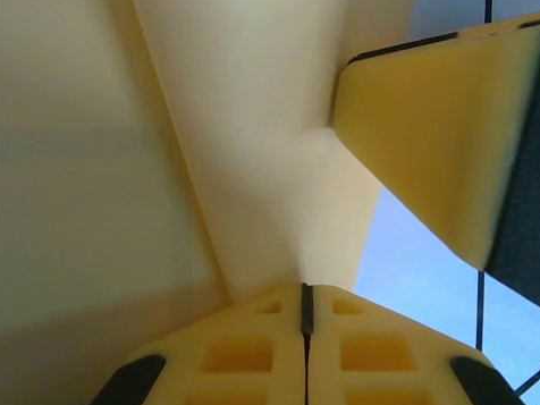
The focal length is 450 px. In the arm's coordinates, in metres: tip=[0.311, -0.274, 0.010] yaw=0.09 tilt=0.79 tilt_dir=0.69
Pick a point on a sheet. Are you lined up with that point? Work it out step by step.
Sheet: at (167, 95)
Going straight down, the gripper lands at: (298, 302)
Gap right in the image ≈ -0.029 m
Gap up in the image ≈ 0.043 m
Image right, in the arm's axes = (cos(yaw), sin(yaw)) = (cos(0.09), sin(0.09)) = (0.996, 0.090)
Image up, in the arm's axes = (-sin(yaw), cos(yaw)) = (-0.090, 0.996)
Move = gap right * image right + gap up * image up = -0.029 * (0.996, 0.090) + 0.043 * (-0.090, 0.996) = (-0.033, 0.040) m
Goal = tip + move = (0.311, -0.274) + (-0.033, 0.040) = (0.278, -0.234) m
Distance to move = sqrt((-0.033)^2 + 0.040^2) = 0.052 m
Lined up (within 0.02 m)? 0.052 >= 0.02, so no
